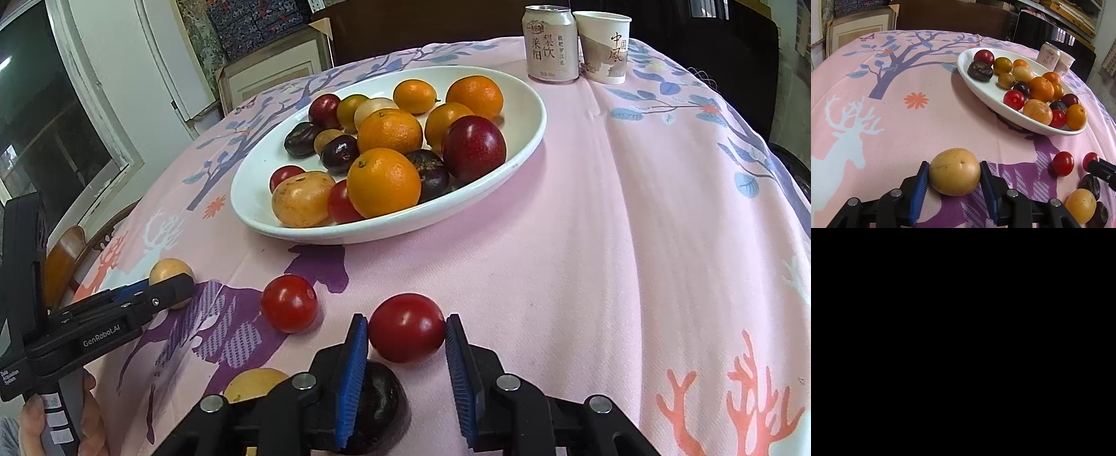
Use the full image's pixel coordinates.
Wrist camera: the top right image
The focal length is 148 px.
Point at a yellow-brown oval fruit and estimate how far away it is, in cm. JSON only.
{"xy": [955, 172], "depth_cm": 9.7}
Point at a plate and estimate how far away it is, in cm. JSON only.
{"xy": [980, 91], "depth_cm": 16.3}
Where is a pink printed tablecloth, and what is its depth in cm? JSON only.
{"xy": [884, 125], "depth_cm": 15.6}
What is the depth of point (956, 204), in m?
0.114
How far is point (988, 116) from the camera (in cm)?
18.8
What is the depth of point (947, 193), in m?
0.103
